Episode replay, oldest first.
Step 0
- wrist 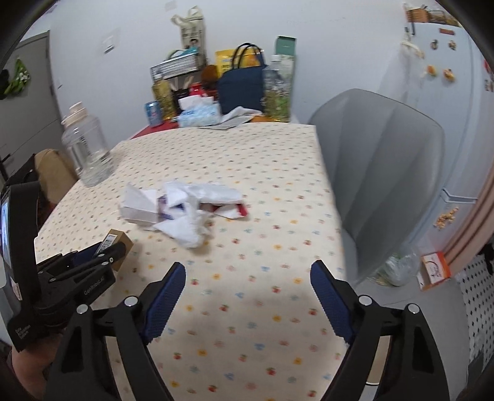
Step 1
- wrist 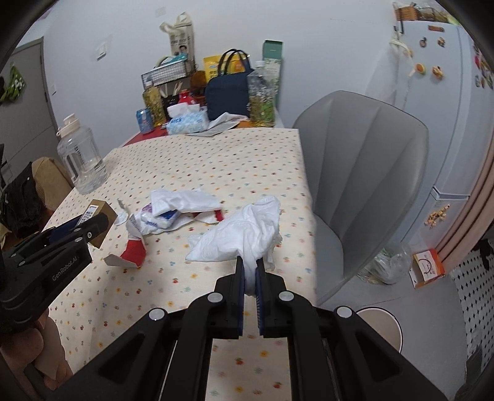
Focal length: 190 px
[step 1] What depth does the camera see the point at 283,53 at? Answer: It's roughly 0.693 meters from the lens.
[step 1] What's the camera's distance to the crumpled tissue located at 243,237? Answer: Depth: 0.125 meters.
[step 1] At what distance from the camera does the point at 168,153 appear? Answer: The point at 168,153 sits about 0.494 meters away.
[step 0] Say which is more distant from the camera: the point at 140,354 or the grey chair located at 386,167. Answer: the grey chair located at 386,167
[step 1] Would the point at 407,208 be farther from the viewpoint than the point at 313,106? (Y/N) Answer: N
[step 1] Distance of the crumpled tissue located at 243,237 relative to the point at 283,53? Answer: Close to 1.010 meters.
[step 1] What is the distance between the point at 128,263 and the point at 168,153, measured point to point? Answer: Approximately 0.368 meters.
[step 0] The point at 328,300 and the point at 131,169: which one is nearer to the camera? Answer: I'd say the point at 328,300.
